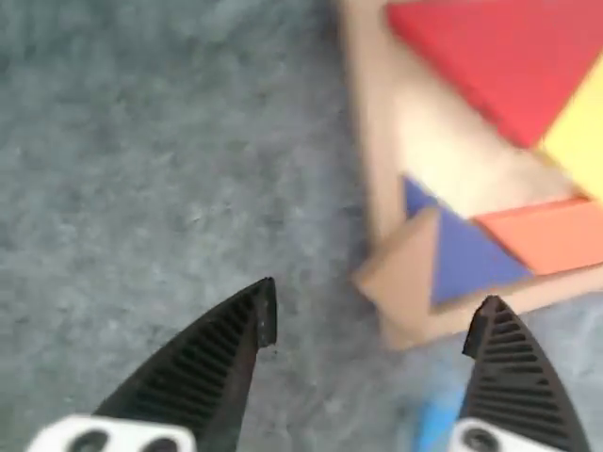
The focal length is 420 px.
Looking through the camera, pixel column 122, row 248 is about 121 mm away.
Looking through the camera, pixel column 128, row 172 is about 116 mm away.
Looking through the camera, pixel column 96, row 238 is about 118 mm away.
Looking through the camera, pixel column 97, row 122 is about 111 mm away.
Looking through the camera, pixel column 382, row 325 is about 148 mm away.
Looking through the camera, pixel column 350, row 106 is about 128 mm away.
